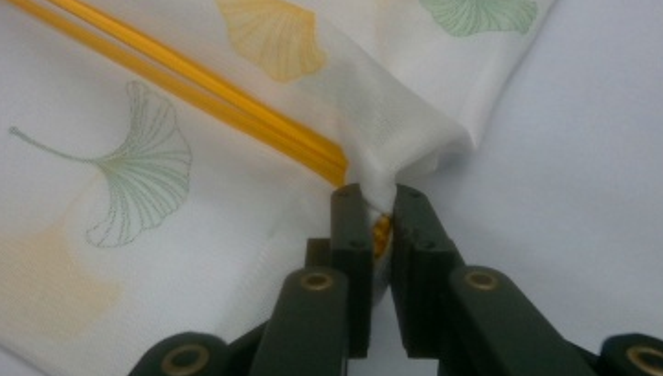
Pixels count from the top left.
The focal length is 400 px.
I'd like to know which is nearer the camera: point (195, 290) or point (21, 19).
Point (195, 290) is nearer the lens.

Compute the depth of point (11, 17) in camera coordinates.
The depth is 6.6 in.

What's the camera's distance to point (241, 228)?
Looks like 4.6 in.

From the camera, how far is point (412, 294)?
About 3.0 in.

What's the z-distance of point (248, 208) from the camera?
It's about 4.8 in away.

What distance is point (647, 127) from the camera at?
Approximately 6.4 in.

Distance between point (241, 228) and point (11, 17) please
approx 5.7 in

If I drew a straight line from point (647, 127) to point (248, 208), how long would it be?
It comes to 6.5 in.

